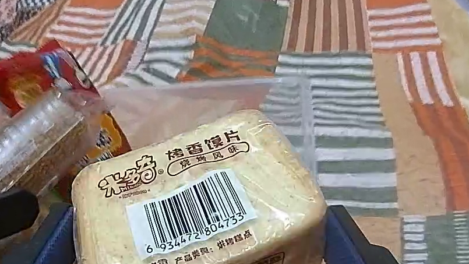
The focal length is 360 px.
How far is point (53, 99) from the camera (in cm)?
15.7
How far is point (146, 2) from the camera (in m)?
0.568
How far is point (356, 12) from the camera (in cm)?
48.2
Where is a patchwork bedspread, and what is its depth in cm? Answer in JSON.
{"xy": [419, 125], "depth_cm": 27.0}
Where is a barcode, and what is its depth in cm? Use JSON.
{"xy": [215, 204], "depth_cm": 10.0}
